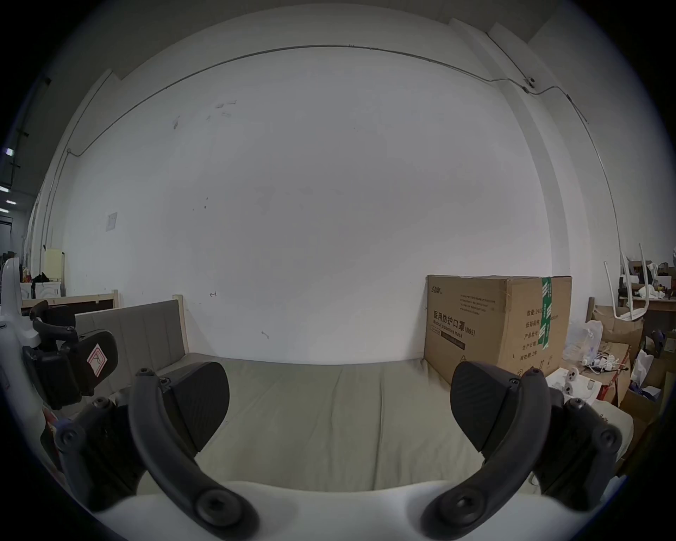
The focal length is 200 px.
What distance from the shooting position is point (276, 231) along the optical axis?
1.065m

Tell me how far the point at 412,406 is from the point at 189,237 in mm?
1498

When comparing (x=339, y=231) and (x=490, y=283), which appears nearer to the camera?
(x=490, y=283)

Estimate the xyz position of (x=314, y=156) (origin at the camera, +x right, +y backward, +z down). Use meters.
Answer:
(-0.143, -1.074, -0.689)

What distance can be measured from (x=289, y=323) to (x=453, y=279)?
0.865 metres

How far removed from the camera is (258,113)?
107.1 centimetres

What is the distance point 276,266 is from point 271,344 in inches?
17.58

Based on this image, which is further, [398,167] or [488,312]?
[398,167]

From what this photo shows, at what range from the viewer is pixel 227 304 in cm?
104.9

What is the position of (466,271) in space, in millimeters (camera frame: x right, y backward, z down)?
(796, -1078, 3)

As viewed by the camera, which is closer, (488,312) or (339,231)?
(488,312)

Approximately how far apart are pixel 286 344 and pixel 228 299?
0.428 meters

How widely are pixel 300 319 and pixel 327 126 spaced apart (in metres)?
1.208

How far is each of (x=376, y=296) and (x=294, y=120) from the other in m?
1.254

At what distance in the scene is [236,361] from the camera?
996 mm

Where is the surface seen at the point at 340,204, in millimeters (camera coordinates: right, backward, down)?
(15, -1074, -370)

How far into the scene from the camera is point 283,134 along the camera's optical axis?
3.521 feet

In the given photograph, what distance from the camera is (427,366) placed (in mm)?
933

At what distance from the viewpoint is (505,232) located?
1.073 meters

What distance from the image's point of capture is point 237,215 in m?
1.059

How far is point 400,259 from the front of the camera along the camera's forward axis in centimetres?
107.6
